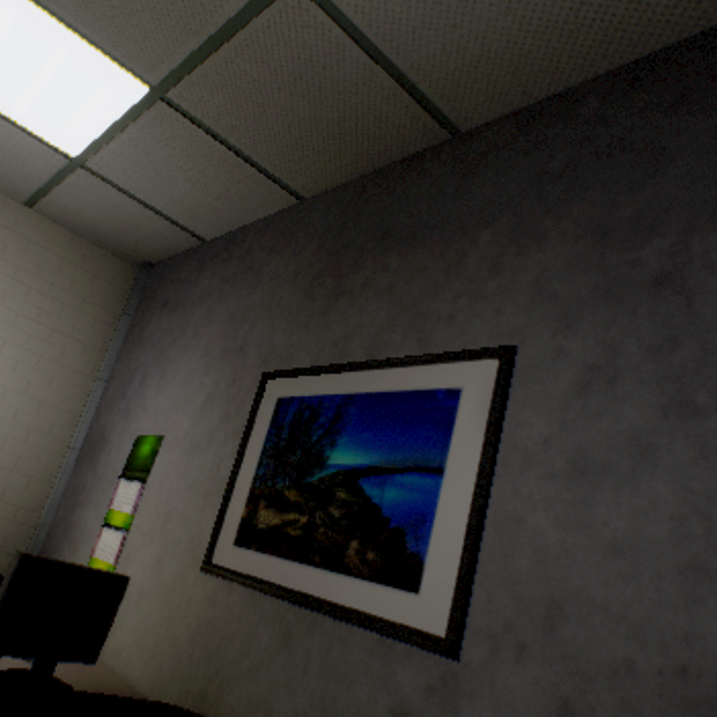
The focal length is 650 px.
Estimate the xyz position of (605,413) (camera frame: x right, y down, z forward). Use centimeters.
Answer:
(63, 14, 174)

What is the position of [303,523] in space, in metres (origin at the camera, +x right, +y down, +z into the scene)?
(-0.21, 0.60, 2.35)

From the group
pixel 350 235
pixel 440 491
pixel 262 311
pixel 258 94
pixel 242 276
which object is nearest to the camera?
pixel 440 491

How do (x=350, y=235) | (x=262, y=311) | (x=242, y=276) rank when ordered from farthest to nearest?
(x=242, y=276) > (x=262, y=311) > (x=350, y=235)

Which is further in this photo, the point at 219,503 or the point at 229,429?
the point at 229,429

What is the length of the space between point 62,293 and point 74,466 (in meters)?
1.23

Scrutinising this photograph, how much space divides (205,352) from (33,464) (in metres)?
1.70

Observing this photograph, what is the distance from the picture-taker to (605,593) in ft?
5.11

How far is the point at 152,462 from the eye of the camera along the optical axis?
3378 mm

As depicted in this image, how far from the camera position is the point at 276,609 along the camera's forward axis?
2.28m

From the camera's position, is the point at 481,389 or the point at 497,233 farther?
the point at 497,233

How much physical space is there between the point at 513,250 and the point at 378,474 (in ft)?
2.84

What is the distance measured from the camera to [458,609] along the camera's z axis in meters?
1.76

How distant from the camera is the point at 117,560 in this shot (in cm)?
319

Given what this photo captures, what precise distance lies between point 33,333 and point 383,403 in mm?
3036

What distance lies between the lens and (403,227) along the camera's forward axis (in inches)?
106

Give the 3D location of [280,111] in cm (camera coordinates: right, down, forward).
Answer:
(-34, -106, 280)

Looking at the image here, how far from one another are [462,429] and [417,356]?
0.35 metres

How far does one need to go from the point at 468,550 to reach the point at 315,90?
6.11ft

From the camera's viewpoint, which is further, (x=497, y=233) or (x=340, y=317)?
(x=340, y=317)

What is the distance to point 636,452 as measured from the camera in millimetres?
1648

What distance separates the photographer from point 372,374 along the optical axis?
2.43m

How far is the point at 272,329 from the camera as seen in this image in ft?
10.1
